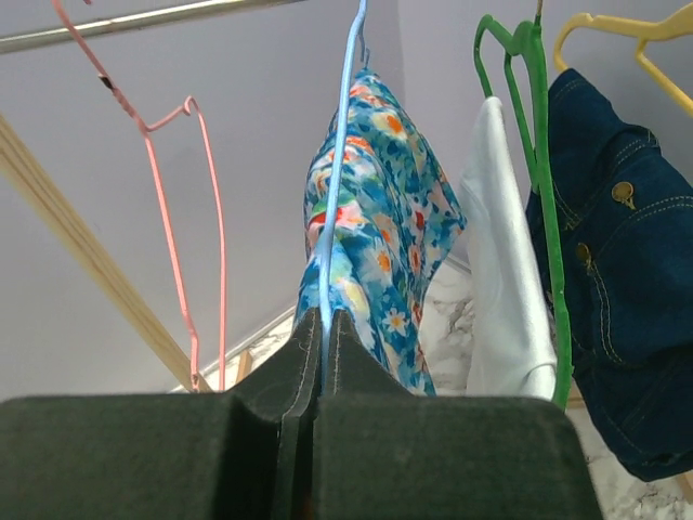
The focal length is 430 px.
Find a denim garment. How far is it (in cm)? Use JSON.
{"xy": [628, 260], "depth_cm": 35.5}
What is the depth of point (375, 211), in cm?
26.8
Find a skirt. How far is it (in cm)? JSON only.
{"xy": [379, 238], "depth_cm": 24.8}
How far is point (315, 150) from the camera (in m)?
0.691
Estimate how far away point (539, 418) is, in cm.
3.2
